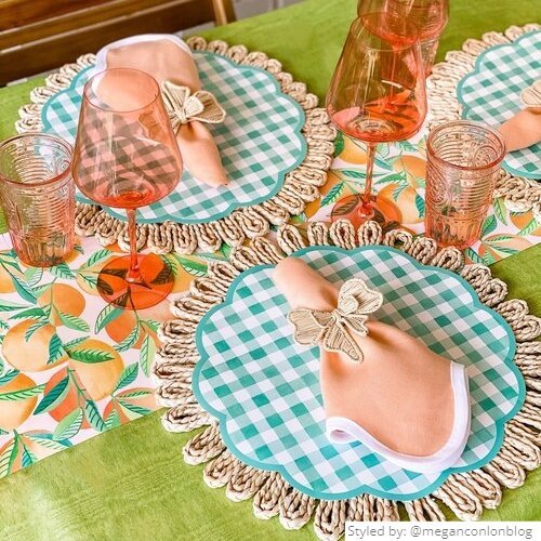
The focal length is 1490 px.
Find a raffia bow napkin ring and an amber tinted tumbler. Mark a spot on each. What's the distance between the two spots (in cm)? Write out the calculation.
Raffia bow napkin ring: at (339, 320), depth ≈ 144.8 cm
Amber tinted tumbler: at (461, 180), depth ≈ 155.7 cm
Difference across the image ≈ 19.5 cm
Depth difference = 155.7 - 144.8 = 10.9 cm
Straight-line distance = sqrt(difference across the image^2 + depth difference^2) = sqrt(19.5^2 + 10.9^2) = 22.3 cm
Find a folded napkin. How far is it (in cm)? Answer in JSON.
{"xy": [377, 374], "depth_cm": 141.5}
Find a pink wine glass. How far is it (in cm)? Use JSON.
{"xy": [128, 172], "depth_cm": 149.4}
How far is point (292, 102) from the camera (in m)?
1.755
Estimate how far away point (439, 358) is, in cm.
142.6
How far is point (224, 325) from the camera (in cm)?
149.5
